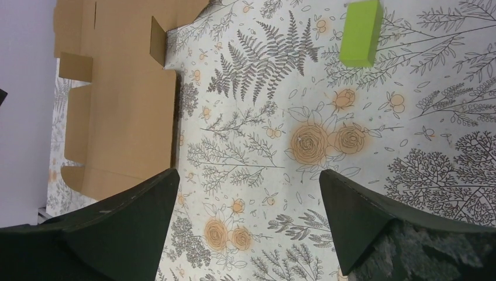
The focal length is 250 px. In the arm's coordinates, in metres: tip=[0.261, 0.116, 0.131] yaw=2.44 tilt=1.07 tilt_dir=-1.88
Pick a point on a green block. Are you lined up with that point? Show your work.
Green block: at (361, 34)
Going straight down, the gripper lands at: (324, 169)
Offset right in the picture ≈ 0.045 m
Offset up in the picture ≈ 0.115 m
Picture right, in the arm's axes = (cos(yaw), sin(yaw)) = (cos(2.44), sin(2.44)) = (-0.764, 0.645)
Picture up, in the arm's axes = (-sin(yaw), cos(yaw)) = (-0.645, -0.764)
Move = offset right * picture right + offset up * picture up = 0.045 * (-0.764, 0.645) + 0.115 * (-0.645, -0.764) = (-0.109, -0.059) m
Goal = tip + move = (0.261, 0.116) + (-0.109, -0.059) = (0.152, 0.057) m
Distance to move = sqrt((-0.109)^2 + (-0.059)^2) = 0.124 m
Lined up (within 0.02 m)? 0.124 >= 0.02, so no
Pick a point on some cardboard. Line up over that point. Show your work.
Cardboard: at (123, 99)
Going straight down, the gripper lands at: (324, 169)
Offset right in the picture ≈ -0.376 m
Offset up in the picture ≈ 0.125 m
Picture right, in the arm's axes = (cos(yaw), sin(yaw)) = (cos(2.44), sin(2.44)) = (-0.764, 0.645)
Picture up, in the arm's axes = (-sin(yaw), cos(yaw)) = (-0.645, -0.764)
Move = offset right * picture right + offset up * picture up = -0.376 * (-0.764, 0.645) + 0.125 * (-0.645, -0.764) = (0.207, -0.338) m
Goal = tip + move = (0.261, 0.116) + (0.207, -0.338) = (0.468, -0.222) m
Distance to move = sqrt(0.207^2 + (-0.338)^2) = 0.396 m
Lined up before moving (within 0.02 m)? 0.396 >= 0.02, so no
